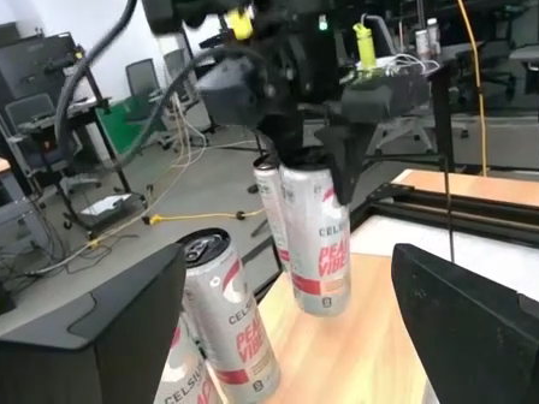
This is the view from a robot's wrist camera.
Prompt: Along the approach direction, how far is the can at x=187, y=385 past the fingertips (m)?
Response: approximately 0.104m

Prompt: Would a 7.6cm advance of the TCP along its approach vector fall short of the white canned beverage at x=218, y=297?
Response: yes

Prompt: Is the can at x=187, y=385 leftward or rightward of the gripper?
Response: left

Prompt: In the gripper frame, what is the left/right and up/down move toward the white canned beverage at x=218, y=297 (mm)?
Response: left by 35mm, then down by 123mm

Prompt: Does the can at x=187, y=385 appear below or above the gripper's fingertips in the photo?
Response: below

